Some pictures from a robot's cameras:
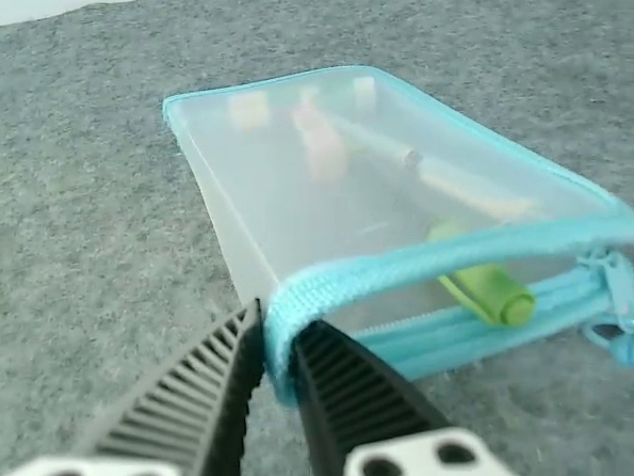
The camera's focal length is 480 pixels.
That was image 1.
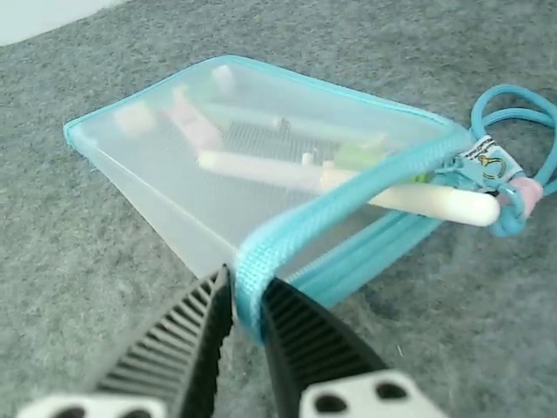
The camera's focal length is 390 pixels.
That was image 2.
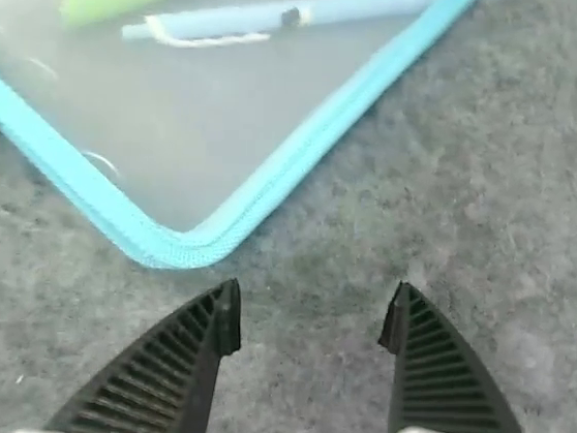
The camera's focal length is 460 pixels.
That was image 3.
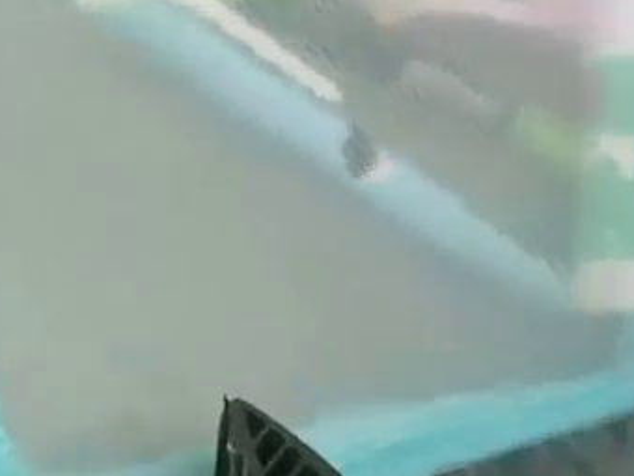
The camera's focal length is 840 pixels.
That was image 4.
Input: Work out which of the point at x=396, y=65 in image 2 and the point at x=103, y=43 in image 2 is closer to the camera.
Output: the point at x=396, y=65 in image 2
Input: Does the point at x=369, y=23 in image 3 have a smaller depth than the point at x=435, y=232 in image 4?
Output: no
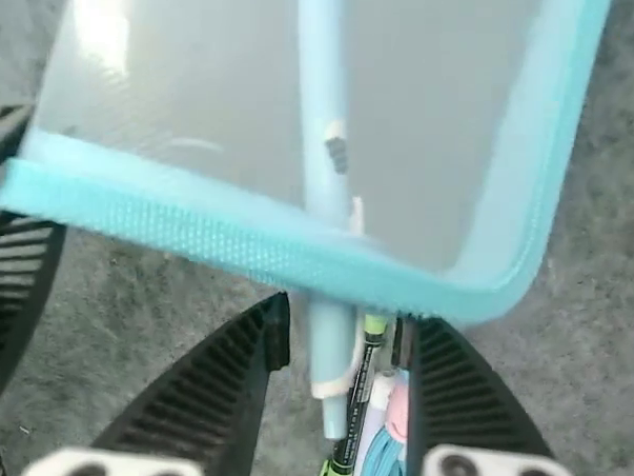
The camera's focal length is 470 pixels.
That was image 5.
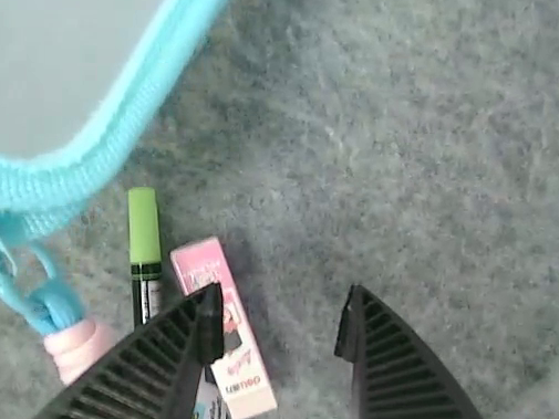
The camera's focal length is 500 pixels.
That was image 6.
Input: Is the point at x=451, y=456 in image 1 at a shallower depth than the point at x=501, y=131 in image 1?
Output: yes
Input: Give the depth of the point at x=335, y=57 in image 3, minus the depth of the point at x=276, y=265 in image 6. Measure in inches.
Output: 1.3 inches
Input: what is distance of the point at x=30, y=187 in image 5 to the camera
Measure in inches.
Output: 4.7 inches
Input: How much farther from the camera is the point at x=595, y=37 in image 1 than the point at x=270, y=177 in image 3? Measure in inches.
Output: 2.7 inches
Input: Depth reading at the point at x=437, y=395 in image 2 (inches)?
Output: 6.0 inches
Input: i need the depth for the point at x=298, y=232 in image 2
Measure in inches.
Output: 4.8 inches
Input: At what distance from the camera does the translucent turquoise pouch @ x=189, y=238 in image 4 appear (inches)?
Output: 6.4 inches
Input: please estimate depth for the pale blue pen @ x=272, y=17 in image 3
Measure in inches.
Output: 8.1 inches
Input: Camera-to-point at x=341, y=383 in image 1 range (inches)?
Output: 3.8 inches
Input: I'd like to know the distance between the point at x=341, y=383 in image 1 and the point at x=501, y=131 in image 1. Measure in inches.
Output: 6.8 inches
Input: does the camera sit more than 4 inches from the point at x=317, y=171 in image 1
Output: yes
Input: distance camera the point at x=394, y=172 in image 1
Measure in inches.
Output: 8.4 inches
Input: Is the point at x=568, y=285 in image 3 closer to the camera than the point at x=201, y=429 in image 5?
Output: no
